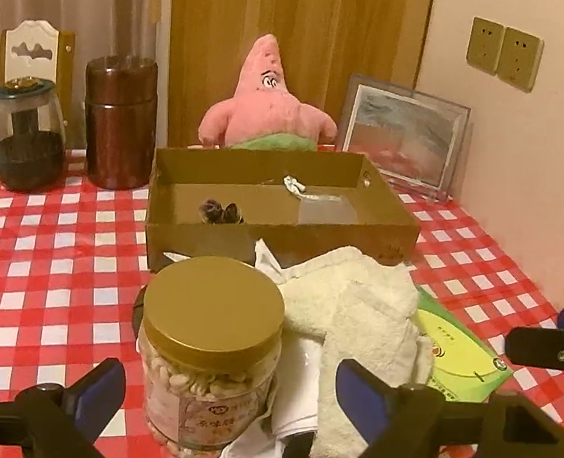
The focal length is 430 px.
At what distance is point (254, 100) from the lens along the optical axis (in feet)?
2.14

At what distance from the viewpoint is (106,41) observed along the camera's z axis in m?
1.32

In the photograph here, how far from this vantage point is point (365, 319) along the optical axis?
0.28 m

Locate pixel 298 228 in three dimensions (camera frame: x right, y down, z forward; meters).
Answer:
(0.018, -0.001, 0.482)

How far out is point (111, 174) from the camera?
0.61m

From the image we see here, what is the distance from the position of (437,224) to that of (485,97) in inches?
9.49

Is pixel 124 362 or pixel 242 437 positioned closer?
pixel 242 437

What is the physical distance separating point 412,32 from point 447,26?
77 millimetres

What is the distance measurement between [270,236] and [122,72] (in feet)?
1.03

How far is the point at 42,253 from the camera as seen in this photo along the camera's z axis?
0.47 meters

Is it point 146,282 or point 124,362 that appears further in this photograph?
point 146,282

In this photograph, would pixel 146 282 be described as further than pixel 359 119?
No

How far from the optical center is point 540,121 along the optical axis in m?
0.55

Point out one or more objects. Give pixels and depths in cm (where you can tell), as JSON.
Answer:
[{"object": "pink star plush", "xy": [266, 111], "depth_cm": 64.0}, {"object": "brown canister", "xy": [121, 120], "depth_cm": 57.2}, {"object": "gold-lidded jar", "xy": [212, 352], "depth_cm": 23.5}, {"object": "shallow cardboard box", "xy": [278, 237]}, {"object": "white cloth", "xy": [289, 404], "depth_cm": 30.0}, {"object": "green tissue pack", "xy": [456, 352], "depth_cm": 32.0}]

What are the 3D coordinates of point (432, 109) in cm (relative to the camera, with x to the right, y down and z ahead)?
(26.2, -20.7, 69.1)

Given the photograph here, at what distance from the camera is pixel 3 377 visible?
1.032 feet

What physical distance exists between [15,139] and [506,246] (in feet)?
2.56

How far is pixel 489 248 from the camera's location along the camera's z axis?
62.8cm
